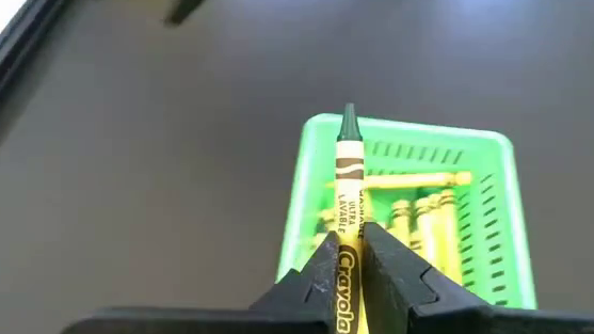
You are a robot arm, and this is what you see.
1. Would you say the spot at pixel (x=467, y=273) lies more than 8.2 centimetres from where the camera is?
yes
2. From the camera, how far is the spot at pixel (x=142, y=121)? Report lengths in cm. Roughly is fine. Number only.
28
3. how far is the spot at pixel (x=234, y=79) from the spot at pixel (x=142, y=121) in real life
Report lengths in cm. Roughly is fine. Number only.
8
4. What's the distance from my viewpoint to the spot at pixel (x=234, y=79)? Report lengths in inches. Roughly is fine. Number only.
12
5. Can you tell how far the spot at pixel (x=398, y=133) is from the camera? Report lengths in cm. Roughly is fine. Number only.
20
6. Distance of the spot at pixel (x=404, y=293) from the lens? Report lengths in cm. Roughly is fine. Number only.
6
